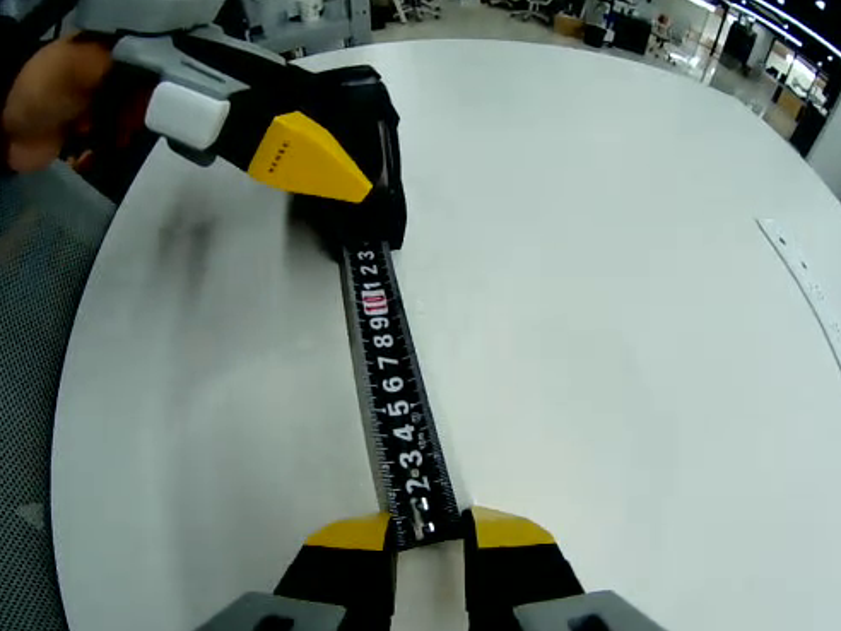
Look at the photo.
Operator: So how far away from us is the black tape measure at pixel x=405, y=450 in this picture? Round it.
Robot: Roughly 0.12m
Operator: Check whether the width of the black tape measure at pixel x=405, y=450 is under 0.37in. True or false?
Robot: False
